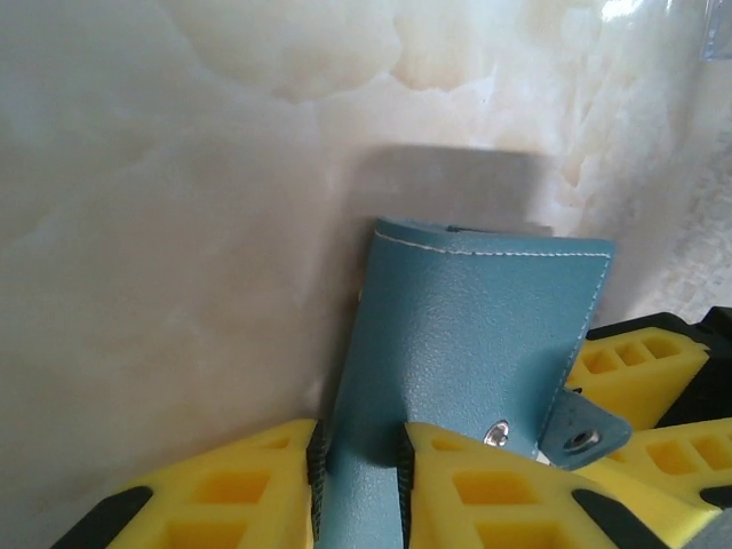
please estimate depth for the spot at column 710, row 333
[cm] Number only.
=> 16.6
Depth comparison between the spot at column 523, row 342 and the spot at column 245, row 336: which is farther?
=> spot at column 523, row 342
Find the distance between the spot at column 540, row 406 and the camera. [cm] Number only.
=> 12.3
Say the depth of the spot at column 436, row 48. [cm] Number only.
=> 8.2
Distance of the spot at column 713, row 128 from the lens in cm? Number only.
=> 21.0
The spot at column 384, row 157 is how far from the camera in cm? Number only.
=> 8.4
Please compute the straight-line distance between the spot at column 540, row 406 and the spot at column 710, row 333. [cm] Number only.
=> 9.4
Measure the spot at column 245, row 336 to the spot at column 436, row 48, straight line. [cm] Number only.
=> 6.3
